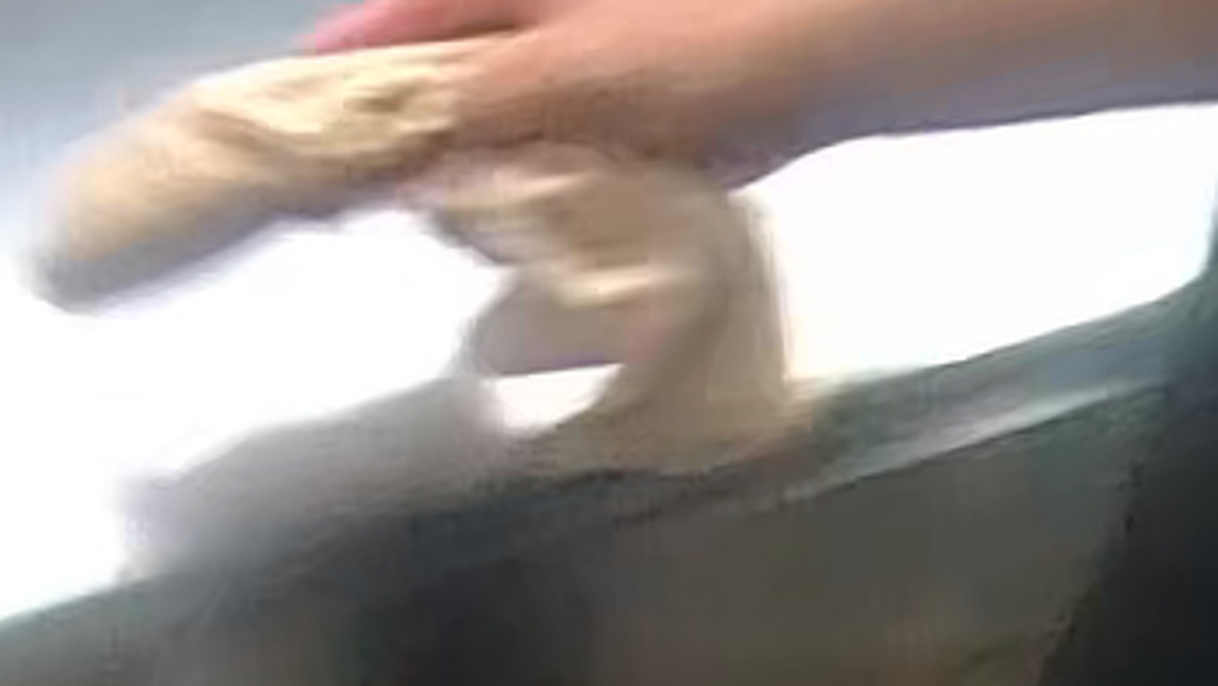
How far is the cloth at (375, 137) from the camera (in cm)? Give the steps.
Edge pixels: (66, 170), (802, 411)
Real size ≈ 22.5 cm
Size in pixels = √((802 − 66)² + (411 − 170)²) = 774 px
Focal length ≈ 2080 px
Distance from the camera = focal length × real size ÷ size in pixels = 2080 × 22.5 ÷ 774 = 60.5 cm
